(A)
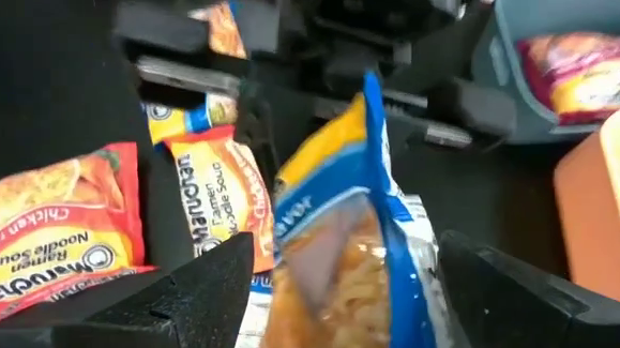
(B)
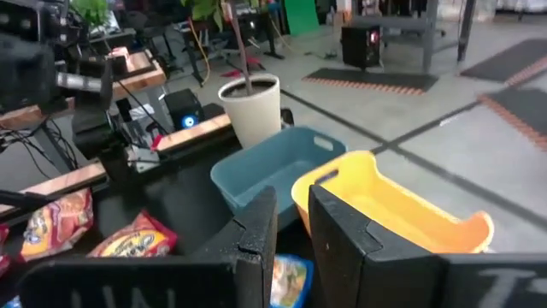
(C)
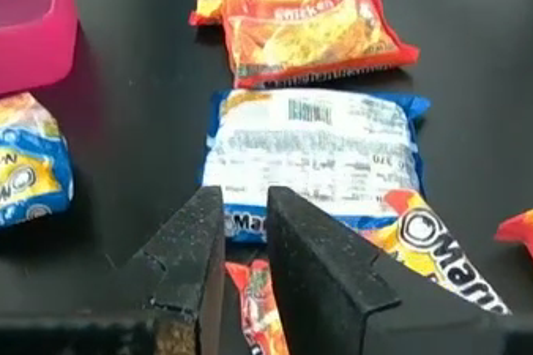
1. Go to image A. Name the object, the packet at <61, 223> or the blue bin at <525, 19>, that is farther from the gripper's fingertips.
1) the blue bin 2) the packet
1
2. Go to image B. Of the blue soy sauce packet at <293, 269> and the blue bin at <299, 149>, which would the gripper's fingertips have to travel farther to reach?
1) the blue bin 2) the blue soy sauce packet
1
